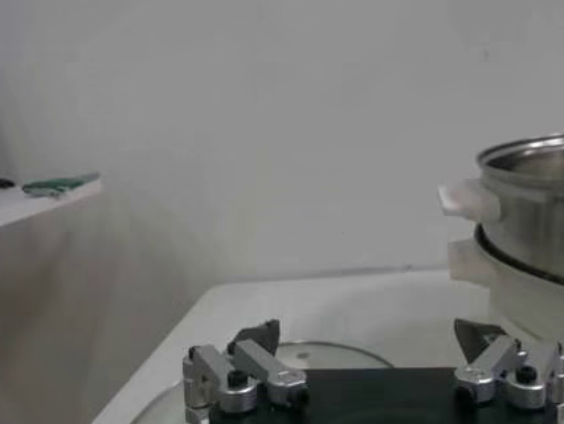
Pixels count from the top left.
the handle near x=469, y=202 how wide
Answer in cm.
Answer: roughly 4.7cm
